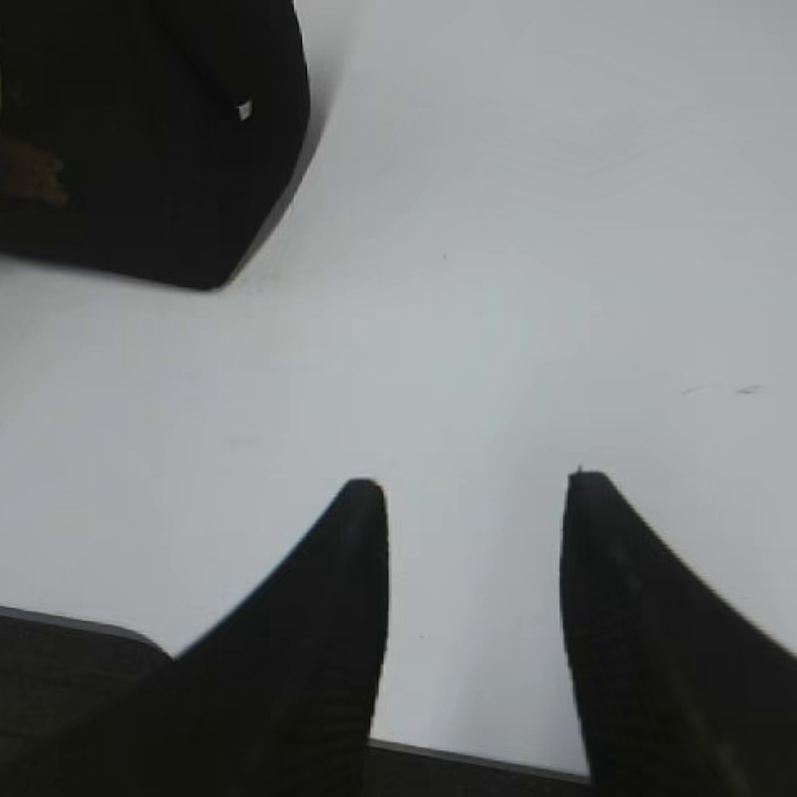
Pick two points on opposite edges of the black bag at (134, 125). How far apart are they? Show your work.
Actual span ≈ 16.8 cm
Edges: (2, 102), (310, 157)
Span in pixels = √((310 − 2)² + (157 − 102)²) = 313 px
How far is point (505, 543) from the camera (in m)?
0.36
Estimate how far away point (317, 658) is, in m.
0.07
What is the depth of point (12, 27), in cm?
35.2
